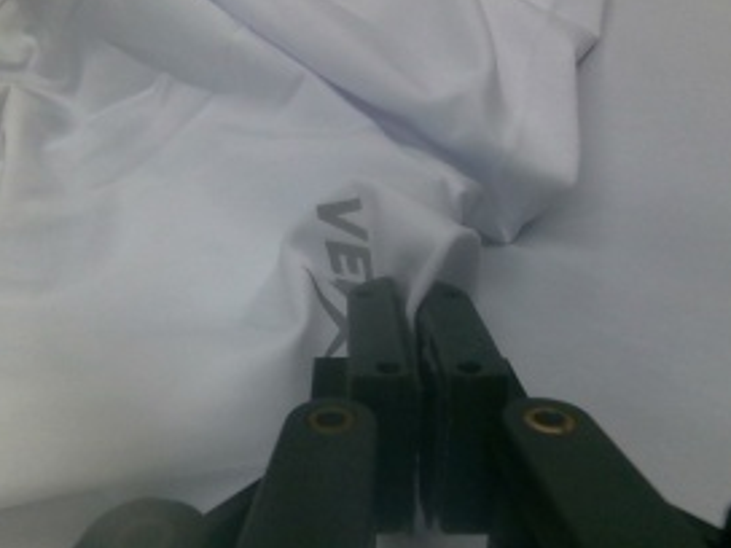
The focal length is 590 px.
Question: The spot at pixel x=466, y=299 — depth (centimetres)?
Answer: around 10 cm

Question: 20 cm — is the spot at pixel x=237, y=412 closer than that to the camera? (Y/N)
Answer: Y

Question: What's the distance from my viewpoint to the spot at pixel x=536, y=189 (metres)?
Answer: around 0.13 m

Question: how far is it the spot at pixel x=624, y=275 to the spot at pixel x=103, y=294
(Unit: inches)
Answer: around 5 in

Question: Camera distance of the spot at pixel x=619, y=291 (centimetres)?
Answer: around 14 cm

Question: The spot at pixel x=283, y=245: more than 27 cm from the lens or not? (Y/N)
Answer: N

